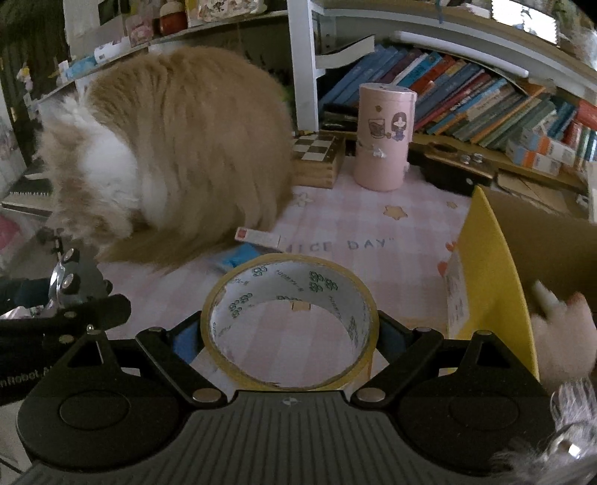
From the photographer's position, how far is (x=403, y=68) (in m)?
0.453

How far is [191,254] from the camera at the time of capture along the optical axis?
0.333m

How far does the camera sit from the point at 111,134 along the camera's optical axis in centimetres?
25.4

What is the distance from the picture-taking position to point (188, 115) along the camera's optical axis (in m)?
0.262

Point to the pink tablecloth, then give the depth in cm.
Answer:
[373, 231], 35.1 cm

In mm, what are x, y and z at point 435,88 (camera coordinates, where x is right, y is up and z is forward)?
(308, 334, 456)

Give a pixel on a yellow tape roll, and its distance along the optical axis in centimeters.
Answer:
(291,325), 25.7 centimeters

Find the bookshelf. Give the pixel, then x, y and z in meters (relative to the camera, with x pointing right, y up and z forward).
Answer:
(466,97), at (0.378, 0.318, 0.437)

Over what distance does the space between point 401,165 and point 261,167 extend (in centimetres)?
22.0

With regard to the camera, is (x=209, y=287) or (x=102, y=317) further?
(x=209, y=287)

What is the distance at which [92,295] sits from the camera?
13.2cm

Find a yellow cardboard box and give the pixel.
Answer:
(493, 280)

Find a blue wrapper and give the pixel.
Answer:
(233,257)

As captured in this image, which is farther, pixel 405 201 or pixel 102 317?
pixel 405 201

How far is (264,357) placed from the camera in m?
0.233

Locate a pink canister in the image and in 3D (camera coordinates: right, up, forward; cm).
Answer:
(384, 138), at (14.0, 15.8, 36.5)

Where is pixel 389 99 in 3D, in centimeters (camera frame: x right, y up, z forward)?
(13.9, 20.4, 32.8)

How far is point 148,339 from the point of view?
0.268ft

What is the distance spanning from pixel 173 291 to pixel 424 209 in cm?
36.0

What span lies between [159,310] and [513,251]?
388 mm

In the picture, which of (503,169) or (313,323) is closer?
(313,323)

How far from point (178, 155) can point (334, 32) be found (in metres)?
0.618

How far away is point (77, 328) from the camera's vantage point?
0.101m
